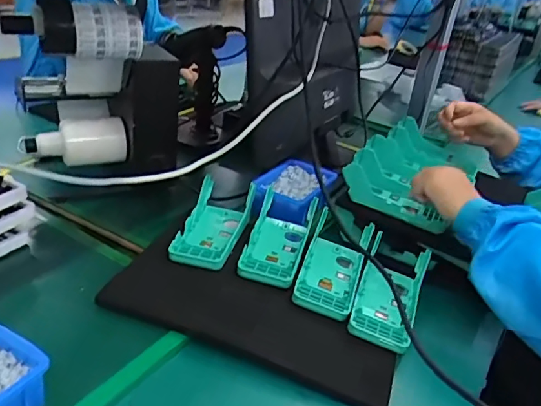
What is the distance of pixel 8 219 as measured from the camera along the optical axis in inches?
26.17

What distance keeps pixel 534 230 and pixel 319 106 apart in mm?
465

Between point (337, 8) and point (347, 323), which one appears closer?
point (347, 323)

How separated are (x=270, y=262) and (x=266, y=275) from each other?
2.9cm

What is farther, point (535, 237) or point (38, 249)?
point (38, 249)

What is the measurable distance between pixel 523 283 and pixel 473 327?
0.503 ft

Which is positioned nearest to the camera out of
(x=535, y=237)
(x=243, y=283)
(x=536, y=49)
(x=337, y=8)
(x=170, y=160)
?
(x=535, y=237)

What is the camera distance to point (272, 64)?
812 millimetres

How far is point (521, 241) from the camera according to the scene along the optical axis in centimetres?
55.9

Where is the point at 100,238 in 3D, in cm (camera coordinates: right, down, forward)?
(-24.1, 5.1, 71.0)

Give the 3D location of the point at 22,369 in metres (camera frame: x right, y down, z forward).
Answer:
(-0.219, 0.147, 0.443)

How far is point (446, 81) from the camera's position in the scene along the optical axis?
176.6 cm

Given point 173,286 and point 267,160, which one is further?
point 267,160

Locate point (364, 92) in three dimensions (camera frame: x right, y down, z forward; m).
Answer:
(0.308, -0.360, 1.645)

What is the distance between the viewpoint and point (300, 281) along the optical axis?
25.16 inches

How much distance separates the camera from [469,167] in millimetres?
1019

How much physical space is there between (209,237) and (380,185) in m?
0.29

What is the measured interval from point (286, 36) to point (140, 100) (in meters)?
0.25

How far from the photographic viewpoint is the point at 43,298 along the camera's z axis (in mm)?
631

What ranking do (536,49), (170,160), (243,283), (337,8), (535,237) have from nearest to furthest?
(535,237) → (243,283) → (170,160) → (337,8) → (536,49)

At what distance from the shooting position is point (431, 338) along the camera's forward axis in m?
0.70

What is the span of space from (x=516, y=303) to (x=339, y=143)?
0.59m

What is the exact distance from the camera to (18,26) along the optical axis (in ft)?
2.02
